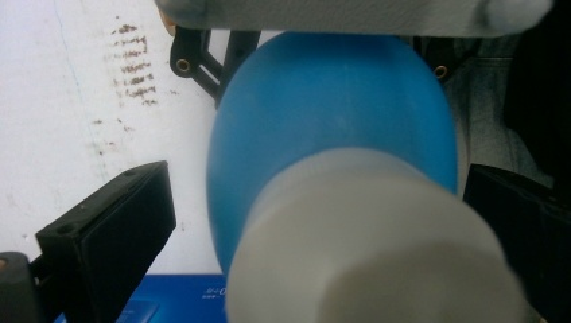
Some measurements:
Out of the surface at (x=387, y=72) and the surface at (x=22, y=202), the one further from the camera is the surface at (x=22, y=202).
The camera sees the surface at (x=16, y=275) at a depth of 0.064 m.
Seen from the camera, the surface at (x=515, y=249) lies at a depth of 0.088 m.
Along the camera's viewing axis, the surface at (x=127, y=272) is 0.088 m out.
The Euclidean distance from the surface at (x=377, y=140) to the surface at (x=387, y=72) measures 0.022 m.
The camera sees the surface at (x=377, y=140) at a depth of 0.082 m.
From the viewpoint of this photo, the surface at (x=144, y=116) is 0.282 m away.
Measured point to point, the surface at (x=144, y=116) and the surface at (x=127, y=272) are 0.227 m apart.
